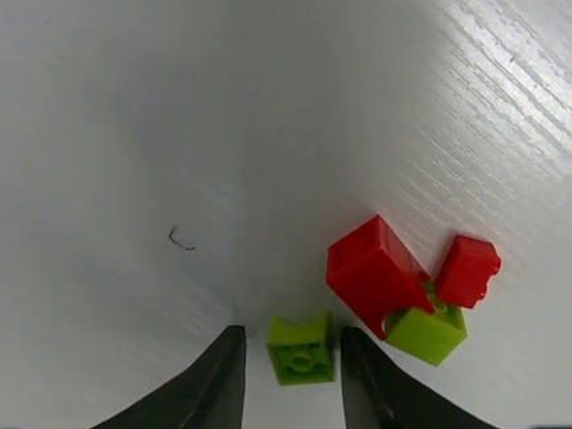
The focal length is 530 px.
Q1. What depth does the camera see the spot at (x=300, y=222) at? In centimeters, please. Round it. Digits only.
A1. 13

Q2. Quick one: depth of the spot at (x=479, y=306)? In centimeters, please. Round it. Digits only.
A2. 14

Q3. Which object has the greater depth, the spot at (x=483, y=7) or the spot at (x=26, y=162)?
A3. spot at (x=26, y=162)

